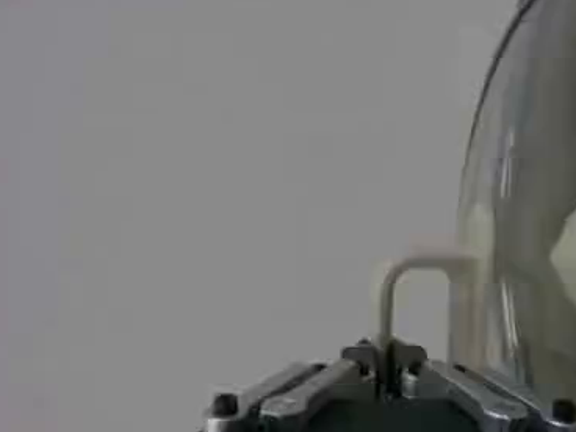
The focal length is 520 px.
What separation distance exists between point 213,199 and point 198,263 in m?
0.073

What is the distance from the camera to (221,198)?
1.897 ft

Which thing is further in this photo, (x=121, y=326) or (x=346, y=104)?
(x=121, y=326)

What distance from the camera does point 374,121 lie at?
549 mm

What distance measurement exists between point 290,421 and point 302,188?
450 mm

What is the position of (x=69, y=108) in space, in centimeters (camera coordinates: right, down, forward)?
(-23.3, -11.6, 59.3)

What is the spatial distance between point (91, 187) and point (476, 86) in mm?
431

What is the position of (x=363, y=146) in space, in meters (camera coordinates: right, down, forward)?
(0.083, -0.075, 0.553)

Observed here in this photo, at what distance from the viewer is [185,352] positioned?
0.595 m

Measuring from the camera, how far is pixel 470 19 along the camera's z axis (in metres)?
0.526

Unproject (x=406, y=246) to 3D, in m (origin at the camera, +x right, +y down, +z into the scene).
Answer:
(0.130, 0.033, 0.552)

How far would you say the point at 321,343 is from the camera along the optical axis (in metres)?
0.572

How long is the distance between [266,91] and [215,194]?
125 mm

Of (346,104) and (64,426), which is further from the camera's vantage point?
(64,426)

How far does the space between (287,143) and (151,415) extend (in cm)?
34.3

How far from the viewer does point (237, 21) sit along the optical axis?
0.563 m

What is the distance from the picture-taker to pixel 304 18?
55.3 centimetres

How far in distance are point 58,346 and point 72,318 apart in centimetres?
3.6

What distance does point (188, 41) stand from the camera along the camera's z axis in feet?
1.877

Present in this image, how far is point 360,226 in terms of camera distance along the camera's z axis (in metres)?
0.558
